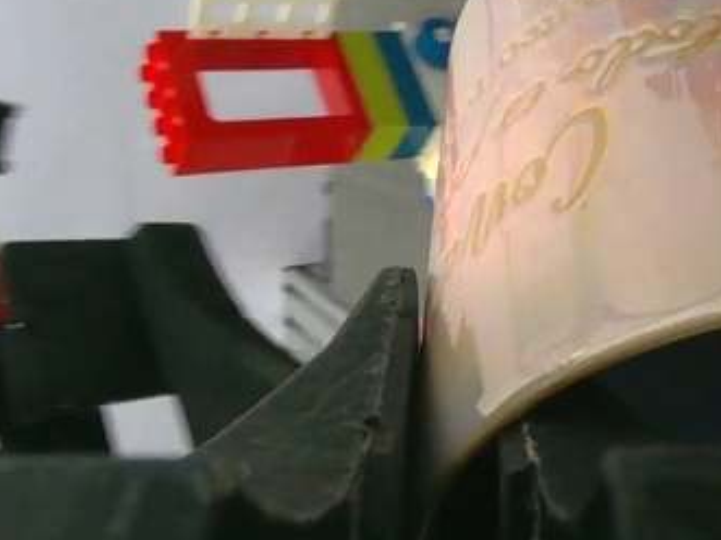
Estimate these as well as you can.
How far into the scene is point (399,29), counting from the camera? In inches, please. ~20in.
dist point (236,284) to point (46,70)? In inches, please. ~9in.
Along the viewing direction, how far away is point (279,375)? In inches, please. ~10in.
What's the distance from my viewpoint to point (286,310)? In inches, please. ~32in.
